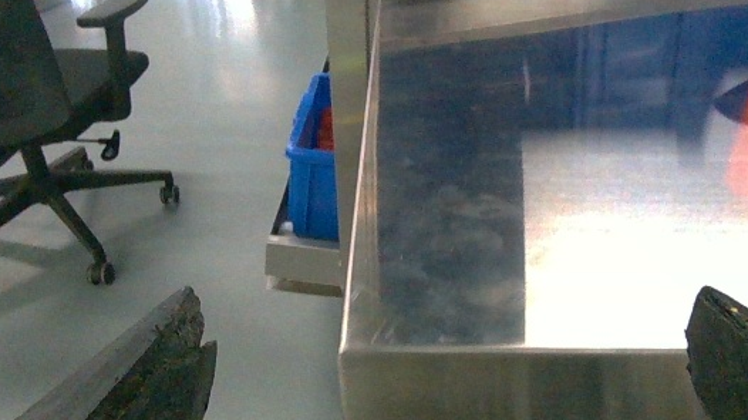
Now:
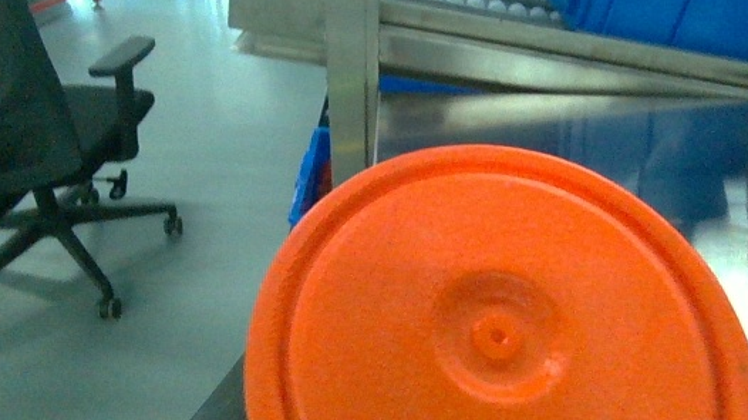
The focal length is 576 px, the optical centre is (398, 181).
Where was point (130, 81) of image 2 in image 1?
[121, 35]
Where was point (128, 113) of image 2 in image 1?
[119, 69]
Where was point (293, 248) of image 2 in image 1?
moved
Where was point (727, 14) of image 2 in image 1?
out of view
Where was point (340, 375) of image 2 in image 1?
out of view
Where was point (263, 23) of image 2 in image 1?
out of view
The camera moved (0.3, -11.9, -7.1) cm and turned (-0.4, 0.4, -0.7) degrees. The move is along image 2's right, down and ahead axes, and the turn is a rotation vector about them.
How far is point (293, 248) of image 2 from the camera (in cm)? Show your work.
In image 1: it moved, so can't triangulate
Depth ≈ 6.7 cm
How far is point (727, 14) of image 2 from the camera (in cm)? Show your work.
In image 1: out of view, so can't triangulate
Depth ≈ 78.2 cm
